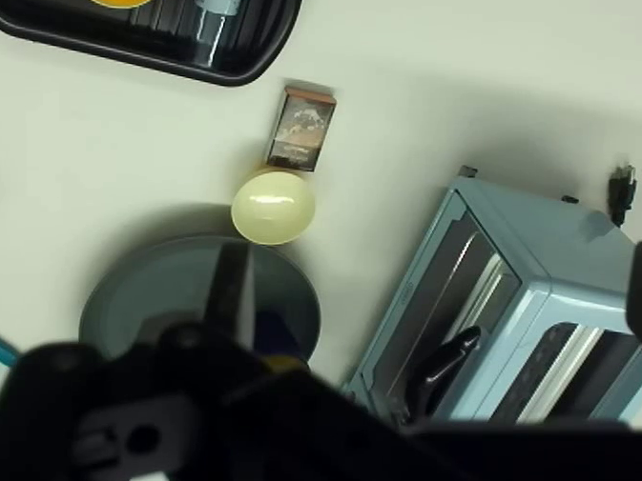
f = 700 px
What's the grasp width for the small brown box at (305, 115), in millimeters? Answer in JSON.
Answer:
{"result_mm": 47}
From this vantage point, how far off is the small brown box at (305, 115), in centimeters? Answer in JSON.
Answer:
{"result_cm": 65.1}
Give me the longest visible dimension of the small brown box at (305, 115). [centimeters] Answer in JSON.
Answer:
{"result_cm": 8.0}
